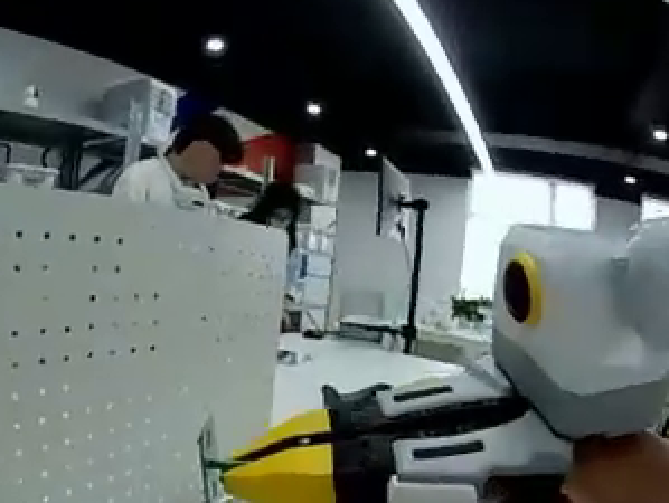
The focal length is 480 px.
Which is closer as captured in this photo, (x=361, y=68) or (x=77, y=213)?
(x=77, y=213)

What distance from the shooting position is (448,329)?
3.65 metres

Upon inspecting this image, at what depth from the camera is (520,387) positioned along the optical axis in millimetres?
174

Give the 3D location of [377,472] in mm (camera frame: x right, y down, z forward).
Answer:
(17, 73, 148)

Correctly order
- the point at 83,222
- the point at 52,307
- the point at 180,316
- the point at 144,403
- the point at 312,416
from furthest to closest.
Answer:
the point at 180,316 → the point at 144,403 → the point at 83,222 → the point at 52,307 → the point at 312,416

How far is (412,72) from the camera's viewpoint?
4287mm

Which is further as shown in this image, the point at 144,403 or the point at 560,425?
the point at 144,403

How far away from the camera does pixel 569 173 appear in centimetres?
559.3

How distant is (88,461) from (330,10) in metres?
3.61

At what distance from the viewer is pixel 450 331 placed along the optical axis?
11.746 feet

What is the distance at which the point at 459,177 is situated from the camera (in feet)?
19.66

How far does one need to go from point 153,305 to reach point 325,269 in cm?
444.6

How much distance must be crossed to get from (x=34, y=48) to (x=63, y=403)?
3178 mm

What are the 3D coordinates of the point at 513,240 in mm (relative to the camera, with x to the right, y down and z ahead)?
(70, -7, 177)

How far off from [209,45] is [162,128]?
1.11 metres

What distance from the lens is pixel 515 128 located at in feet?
16.68

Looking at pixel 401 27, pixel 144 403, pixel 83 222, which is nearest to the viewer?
pixel 83 222

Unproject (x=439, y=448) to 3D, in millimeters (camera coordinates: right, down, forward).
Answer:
(40, 66, 155)

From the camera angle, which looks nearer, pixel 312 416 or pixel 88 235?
pixel 312 416

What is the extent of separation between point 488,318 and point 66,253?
4.04 meters

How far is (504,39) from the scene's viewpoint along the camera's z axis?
11.158 feet

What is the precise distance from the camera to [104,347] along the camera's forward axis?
0.38 m

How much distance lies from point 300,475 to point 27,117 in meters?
2.61
